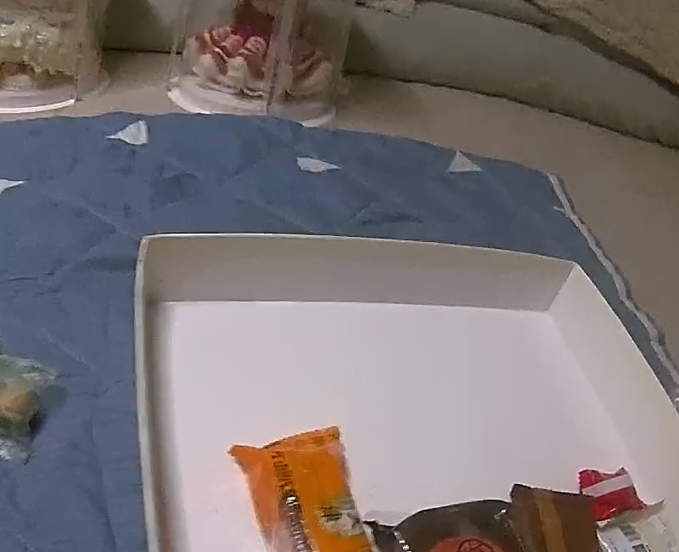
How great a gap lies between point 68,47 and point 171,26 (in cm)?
19.6

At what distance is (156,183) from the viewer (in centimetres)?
48.8

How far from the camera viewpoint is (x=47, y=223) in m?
0.426

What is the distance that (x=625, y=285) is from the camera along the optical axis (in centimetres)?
57.0

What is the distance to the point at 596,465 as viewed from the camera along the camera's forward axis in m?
0.370

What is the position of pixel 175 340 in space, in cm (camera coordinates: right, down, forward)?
(-9.7, 3.6, 36.8)

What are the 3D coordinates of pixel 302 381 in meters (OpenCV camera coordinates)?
(-0.021, 0.061, 0.365)

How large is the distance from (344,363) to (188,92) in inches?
17.23

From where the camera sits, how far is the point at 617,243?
2.194 ft

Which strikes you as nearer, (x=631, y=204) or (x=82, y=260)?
(x=82, y=260)

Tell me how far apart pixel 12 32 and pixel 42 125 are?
5.79 inches

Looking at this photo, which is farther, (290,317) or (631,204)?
(631,204)

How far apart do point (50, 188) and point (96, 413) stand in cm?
22.5

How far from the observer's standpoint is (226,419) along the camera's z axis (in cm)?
33.0

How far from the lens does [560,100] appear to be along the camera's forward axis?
98.8 centimetres

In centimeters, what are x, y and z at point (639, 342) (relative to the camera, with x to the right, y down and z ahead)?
(25.9, 4.5, 50.4)

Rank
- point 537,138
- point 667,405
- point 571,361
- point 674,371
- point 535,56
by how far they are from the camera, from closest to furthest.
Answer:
point 667,405, point 571,361, point 674,371, point 537,138, point 535,56

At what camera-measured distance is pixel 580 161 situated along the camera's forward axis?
0.850 metres

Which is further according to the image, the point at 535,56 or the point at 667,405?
the point at 535,56

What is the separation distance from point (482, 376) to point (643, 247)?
1.288 feet

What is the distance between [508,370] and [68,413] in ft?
0.928

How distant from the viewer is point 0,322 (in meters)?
0.351

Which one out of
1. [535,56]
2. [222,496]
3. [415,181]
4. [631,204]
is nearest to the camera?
[222,496]
